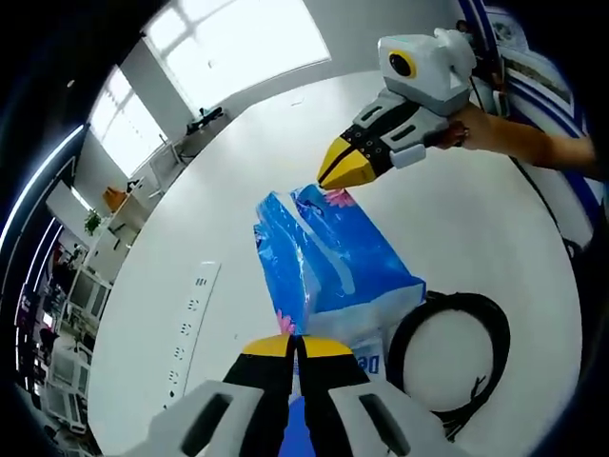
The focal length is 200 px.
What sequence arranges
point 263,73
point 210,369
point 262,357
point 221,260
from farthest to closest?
point 263,73
point 221,260
point 210,369
point 262,357

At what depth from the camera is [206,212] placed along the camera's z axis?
0.45 metres

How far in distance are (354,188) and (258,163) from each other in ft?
0.99

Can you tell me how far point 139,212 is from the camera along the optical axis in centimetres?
247.9

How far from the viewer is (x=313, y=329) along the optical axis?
0.11 metres

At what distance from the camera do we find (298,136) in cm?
51.1

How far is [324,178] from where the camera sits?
17.3cm

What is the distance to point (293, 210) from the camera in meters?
0.15

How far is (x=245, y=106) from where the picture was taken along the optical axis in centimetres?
181.1

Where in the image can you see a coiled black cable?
(447, 357)

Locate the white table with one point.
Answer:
(476, 218)

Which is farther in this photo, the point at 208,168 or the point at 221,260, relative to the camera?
the point at 208,168

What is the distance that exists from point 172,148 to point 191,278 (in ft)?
7.66

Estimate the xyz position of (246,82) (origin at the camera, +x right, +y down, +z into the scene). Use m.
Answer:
(-0.577, -1.735, 1.623)

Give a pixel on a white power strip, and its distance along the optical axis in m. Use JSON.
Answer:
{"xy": [190, 328], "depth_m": 0.257}

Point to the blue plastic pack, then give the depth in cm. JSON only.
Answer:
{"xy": [328, 262], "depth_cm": 11.9}

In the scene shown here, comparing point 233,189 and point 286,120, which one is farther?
point 286,120

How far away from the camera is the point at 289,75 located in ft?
4.87

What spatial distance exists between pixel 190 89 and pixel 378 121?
108.18 inches

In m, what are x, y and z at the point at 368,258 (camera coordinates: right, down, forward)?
(0.043, 0.010, 0.121)

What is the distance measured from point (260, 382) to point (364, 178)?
0.513 ft
